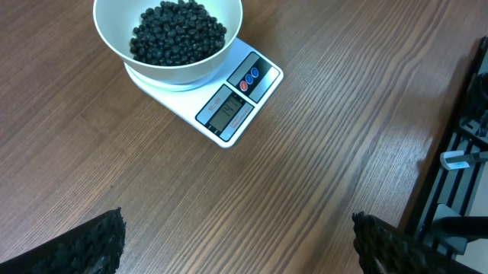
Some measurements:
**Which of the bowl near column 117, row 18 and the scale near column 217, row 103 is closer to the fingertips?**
the scale

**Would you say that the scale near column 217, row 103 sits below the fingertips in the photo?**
no

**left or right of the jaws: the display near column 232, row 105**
left

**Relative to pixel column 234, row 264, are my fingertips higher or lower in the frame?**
higher

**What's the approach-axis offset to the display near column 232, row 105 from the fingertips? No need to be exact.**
10 inches

